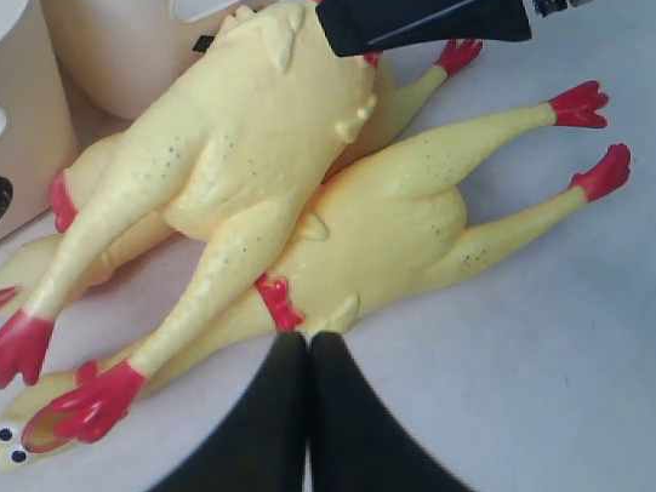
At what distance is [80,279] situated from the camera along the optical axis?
244 mm

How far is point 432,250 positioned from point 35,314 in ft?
0.616

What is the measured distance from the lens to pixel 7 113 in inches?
10.13

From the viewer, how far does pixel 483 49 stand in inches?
17.88

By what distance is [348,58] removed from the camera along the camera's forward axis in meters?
0.266

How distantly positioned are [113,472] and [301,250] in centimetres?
14.5

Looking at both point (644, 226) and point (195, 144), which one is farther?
point (644, 226)

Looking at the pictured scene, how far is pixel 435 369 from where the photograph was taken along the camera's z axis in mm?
349

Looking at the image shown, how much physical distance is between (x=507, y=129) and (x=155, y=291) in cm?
21.3

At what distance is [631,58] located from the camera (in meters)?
0.472

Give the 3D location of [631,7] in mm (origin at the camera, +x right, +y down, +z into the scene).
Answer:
(248, -196, 495)

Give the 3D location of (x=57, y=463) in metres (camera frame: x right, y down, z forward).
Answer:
(-0.134, 0.108, 0.300)

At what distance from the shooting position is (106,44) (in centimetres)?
30.4

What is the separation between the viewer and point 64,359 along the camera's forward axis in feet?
1.051

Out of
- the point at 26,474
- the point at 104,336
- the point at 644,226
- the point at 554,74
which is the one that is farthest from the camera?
the point at 554,74

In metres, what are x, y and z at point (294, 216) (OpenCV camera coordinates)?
(-0.016, -0.014, 0.277)

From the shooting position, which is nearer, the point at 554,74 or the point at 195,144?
the point at 195,144

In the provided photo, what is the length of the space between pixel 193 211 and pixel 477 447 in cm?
20.2

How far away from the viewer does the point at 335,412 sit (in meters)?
0.087

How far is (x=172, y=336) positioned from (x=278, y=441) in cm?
19.1

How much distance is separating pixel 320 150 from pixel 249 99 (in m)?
0.041

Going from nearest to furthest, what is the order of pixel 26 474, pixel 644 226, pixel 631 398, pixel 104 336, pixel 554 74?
pixel 26 474
pixel 104 336
pixel 631 398
pixel 644 226
pixel 554 74

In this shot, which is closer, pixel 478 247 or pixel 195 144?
pixel 195 144
